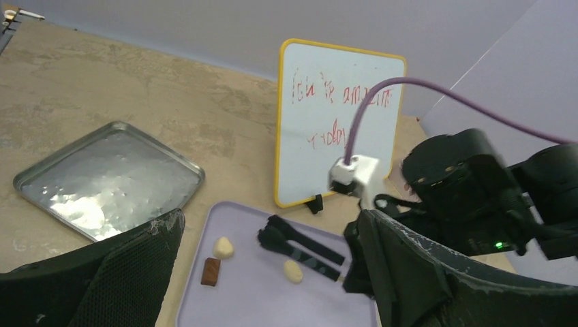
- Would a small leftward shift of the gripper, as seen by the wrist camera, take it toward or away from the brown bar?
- Toward.
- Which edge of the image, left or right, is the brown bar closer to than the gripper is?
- Left.
